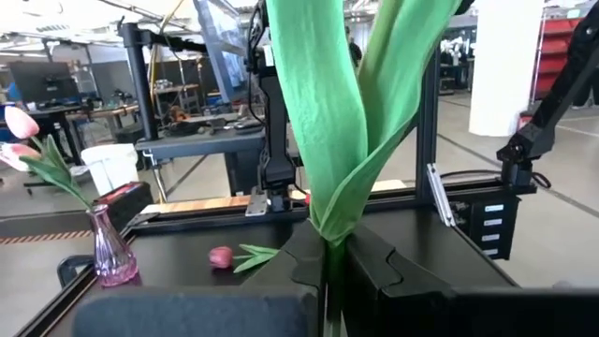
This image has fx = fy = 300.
What's the difference between how far point (34, 203) is and how far point (272, 134) is from the camera in centimeters?
=> ~266.9 cm.
Distance, point (153, 117) to point (153, 265) in centimeters?
=> ~66.6 cm.
Which one is closer up, point (153, 117) or point (550, 276)?
=> Point (153, 117).
Point (226, 151) — depth in centimeters?
=> ~106.2 cm.
What's the distance to point (216, 172) from the camera position in centimeters?
=> ~358.1 cm.
Estimate the camera's range to point (153, 265). Report lengths in centimeters.
=> ~60.4 cm.
